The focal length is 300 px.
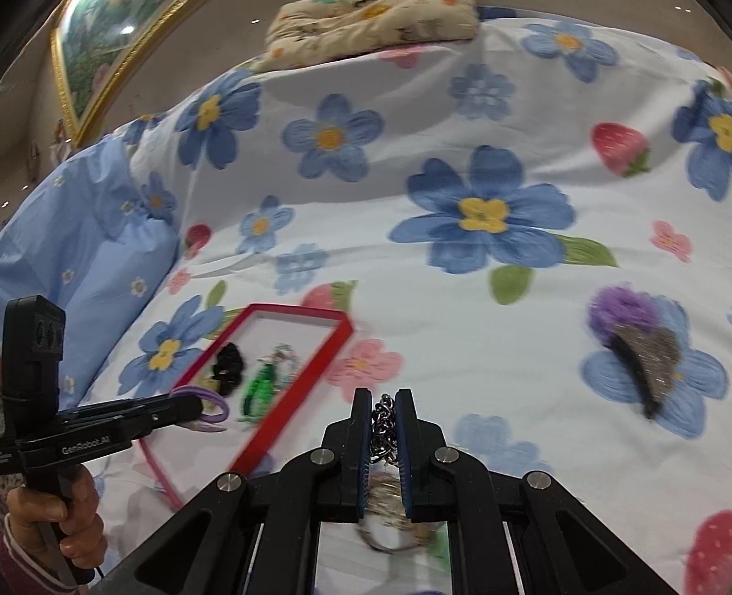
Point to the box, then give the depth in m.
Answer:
(293, 389), 0.286 m

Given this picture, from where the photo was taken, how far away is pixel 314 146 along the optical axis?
1.625 ft

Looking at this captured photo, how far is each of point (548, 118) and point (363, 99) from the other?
12.22 inches

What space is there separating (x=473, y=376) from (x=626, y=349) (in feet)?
0.490

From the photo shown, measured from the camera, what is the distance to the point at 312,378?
1.006 feet

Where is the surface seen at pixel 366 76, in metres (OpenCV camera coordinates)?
(-0.004, -0.377, 0.419)

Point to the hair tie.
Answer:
[212, 409]

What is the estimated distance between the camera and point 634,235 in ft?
0.987

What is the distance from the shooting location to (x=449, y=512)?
0.056m

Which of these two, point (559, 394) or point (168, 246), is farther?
point (168, 246)

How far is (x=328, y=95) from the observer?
1.472ft

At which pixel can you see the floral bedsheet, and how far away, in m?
(422, 127), 0.449 m

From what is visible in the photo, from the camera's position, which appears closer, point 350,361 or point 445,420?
point 445,420

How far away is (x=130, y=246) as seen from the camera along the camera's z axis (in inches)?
24.81

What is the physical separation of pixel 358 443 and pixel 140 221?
3.112 ft

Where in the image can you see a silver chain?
(384, 431)

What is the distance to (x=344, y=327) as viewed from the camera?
34.5 cm

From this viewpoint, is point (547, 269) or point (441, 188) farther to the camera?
point (441, 188)

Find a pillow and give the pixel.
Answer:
(373, 18)

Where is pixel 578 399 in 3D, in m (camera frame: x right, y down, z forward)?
(0.172, 0.081, 0.193)

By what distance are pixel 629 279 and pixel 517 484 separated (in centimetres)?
35.1

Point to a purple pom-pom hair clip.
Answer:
[622,310]

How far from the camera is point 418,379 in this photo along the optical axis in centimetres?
27.2
